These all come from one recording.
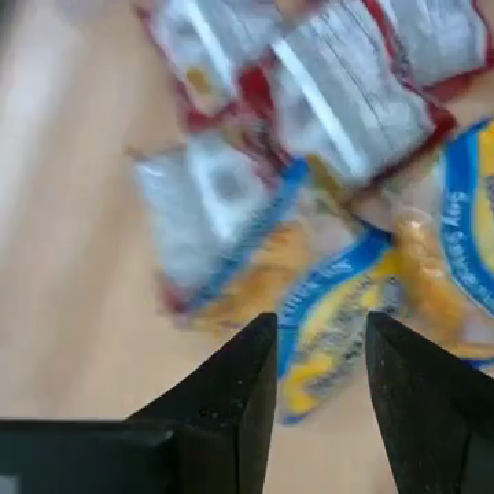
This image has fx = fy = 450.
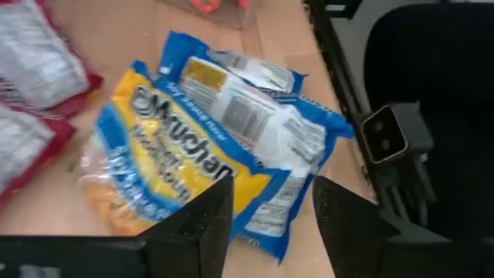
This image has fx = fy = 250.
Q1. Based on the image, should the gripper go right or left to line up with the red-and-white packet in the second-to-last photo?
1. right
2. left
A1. 1. right

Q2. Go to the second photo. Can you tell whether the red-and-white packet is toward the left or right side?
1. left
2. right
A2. 1. left

